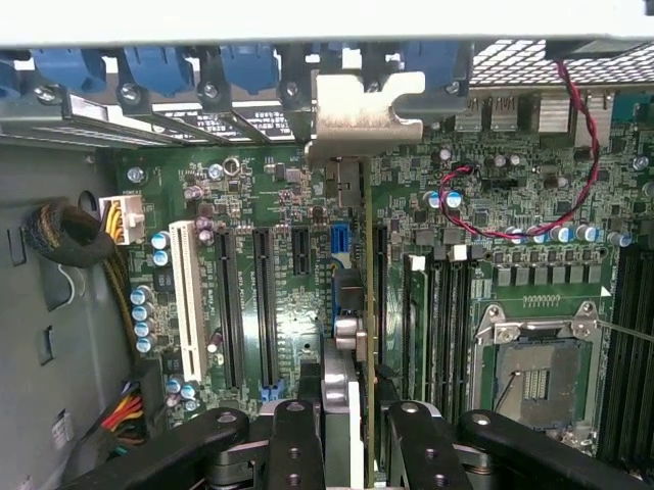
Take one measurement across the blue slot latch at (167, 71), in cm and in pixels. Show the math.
Physical size ≈ 1.3 cm
Edge pixels: (131, 71), (192, 71)
Apparent size = 192 - 131 = 61 px
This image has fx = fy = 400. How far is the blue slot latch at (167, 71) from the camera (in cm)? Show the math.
Distance from the camera = focal length * physical size / apparent size = 400 * 1.3 / 61 = 8.5 cm
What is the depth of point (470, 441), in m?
0.095
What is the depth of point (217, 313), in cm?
22.3
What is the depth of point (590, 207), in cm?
22.1
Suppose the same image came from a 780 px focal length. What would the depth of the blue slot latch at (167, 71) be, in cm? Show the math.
Distance from the camera = focal length * physical size / apparent size = 780 * 1.3 / 61 = 16.6 cm
